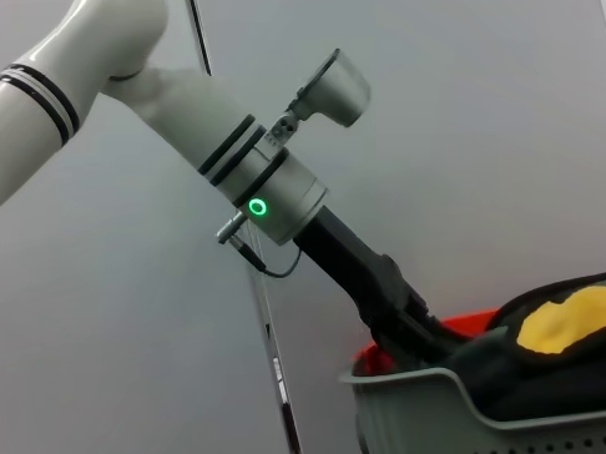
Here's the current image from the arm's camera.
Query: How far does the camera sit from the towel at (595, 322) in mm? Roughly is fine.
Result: 465 mm
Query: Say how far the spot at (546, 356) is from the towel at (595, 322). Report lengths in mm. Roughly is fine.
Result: 42 mm
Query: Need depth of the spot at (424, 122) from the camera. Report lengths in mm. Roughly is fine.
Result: 736 mm
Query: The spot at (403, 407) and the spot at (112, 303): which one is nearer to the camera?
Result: the spot at (403, 407)
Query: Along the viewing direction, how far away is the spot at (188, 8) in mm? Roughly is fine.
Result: 718 mm
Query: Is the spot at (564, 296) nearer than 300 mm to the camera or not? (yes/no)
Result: no
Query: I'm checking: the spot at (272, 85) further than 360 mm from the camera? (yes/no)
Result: yes
